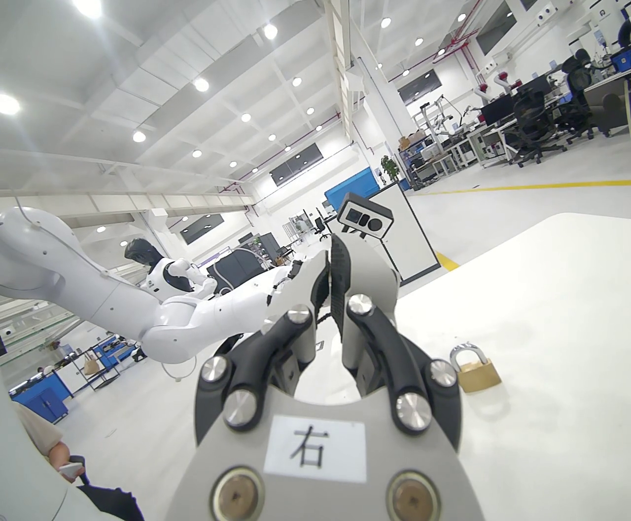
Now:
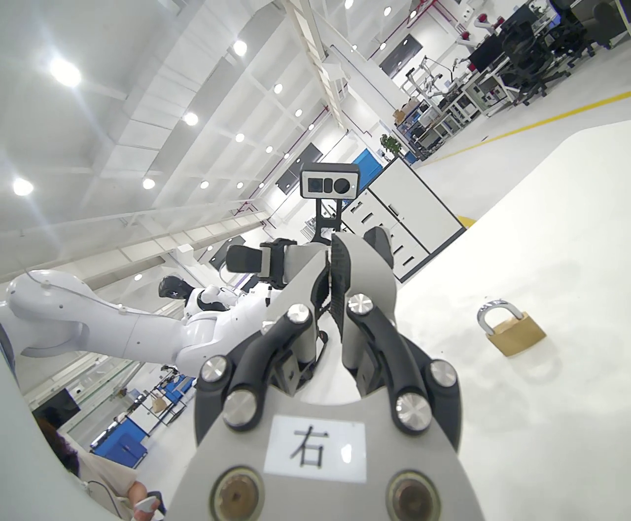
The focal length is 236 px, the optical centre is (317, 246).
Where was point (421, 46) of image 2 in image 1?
[440, 84]
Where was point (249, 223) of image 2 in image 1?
[232, 204]
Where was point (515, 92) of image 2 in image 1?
[513, 152]
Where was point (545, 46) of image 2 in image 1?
[552, 118]
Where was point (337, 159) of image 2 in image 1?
[336, 166]
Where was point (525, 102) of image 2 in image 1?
[519, 164]
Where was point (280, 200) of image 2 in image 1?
[270, 189]
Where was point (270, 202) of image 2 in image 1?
[259, 189]
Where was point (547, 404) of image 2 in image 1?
[493, 439]
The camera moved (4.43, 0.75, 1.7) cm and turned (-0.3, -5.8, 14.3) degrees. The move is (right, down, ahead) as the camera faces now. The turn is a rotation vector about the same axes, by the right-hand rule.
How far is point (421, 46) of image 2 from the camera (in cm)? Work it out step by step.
In image 1: (440, 84)
Lens distortion: too large to triangulate
Depth by eye: about 589.7 cm
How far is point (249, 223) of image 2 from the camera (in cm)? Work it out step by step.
In image 1: (232, 204)
Lens distortion: small
Without the rotation = (232, 204) rotated by (0.3, 5.8, -14.3) degrees = (250, 223)
Parallax in x = 250 - 249 = 1 px, too small to triangulate
Depth by eye: about 691.5 cm
